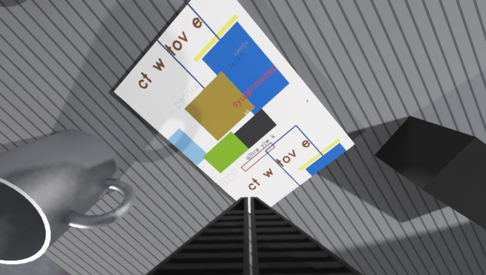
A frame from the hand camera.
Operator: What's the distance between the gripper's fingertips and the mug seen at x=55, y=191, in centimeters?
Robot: 15.1 centimeters.
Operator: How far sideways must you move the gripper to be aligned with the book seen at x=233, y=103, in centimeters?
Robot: 1.3 centimeters to the left.
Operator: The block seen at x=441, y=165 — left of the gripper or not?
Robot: No.
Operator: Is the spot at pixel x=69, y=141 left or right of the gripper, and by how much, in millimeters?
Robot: 161 millimeters to the left.
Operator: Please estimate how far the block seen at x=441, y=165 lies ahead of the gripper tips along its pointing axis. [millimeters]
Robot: 62 millimeters.
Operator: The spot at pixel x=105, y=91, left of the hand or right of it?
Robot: Left.
